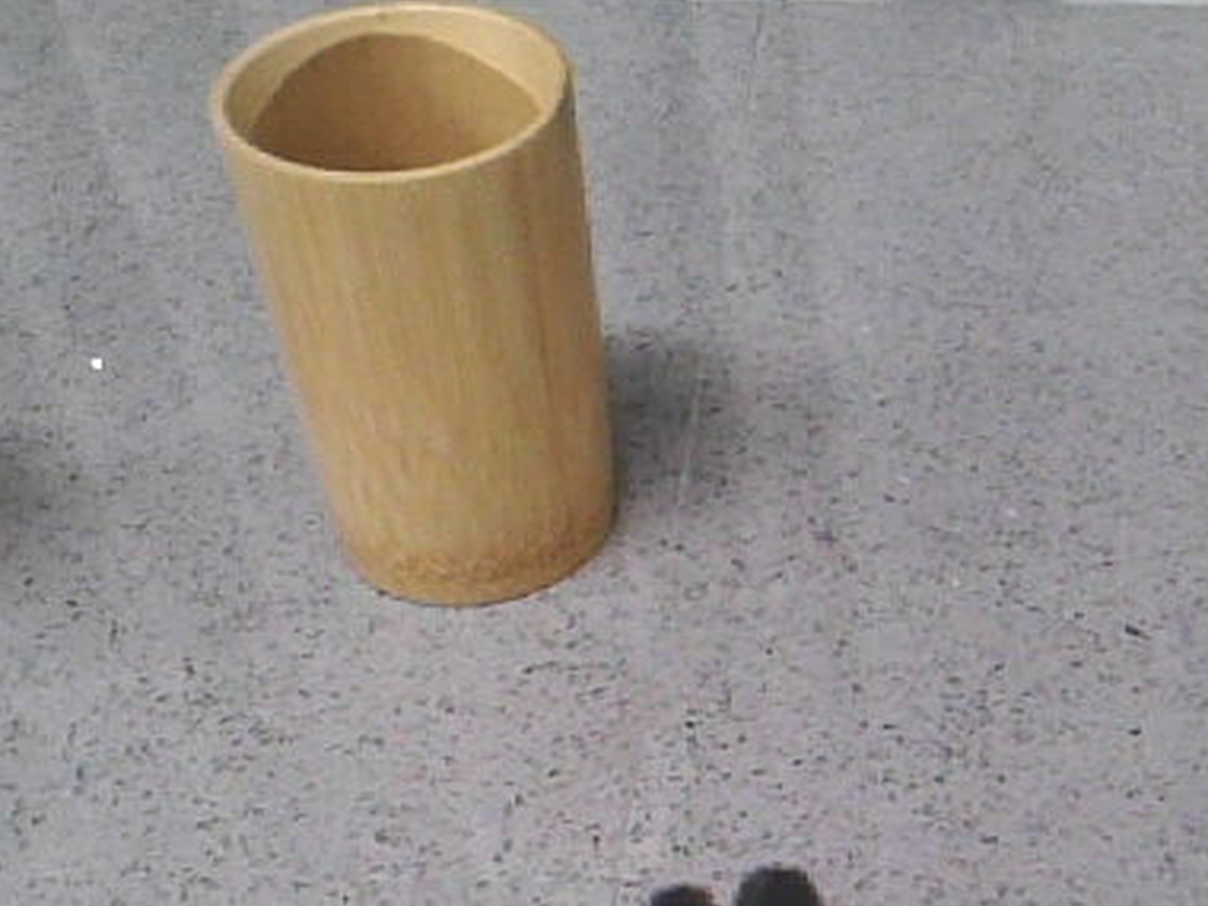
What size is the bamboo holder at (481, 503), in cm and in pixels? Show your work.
Real size ≈ 14.8 cm
Opposite edges: (366, 8), (538, 588)
Size in the image = sqrt((538 - 366)^2 + (588 - 8)^2) = 605 px
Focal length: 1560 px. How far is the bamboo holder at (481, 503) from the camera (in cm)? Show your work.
Depth = focal length * real size / size in the image = 1560 * 14.8 / 605 = 38.2 cm
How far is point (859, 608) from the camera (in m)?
0.41
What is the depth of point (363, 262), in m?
0.33
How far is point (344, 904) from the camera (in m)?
0.35
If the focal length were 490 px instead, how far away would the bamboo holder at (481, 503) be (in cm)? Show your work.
Depth = focal length * real size / size in the image = 490 * 14.8 / 605 = 12.0 cm
